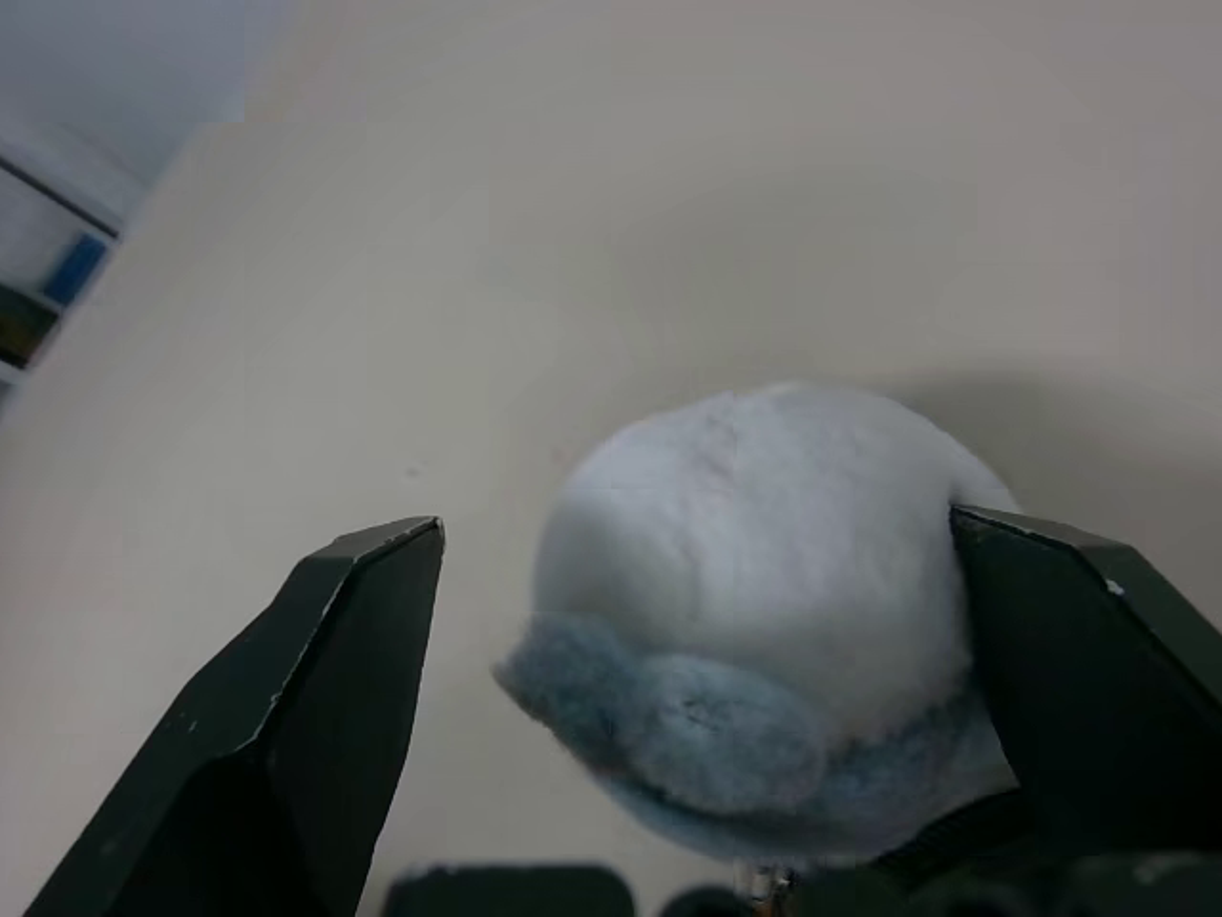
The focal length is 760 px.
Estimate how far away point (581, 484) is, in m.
0.104
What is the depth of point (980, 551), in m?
0.090
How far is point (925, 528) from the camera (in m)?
0.091
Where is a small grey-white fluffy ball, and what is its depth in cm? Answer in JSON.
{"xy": [762, 575], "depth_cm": 8.3}
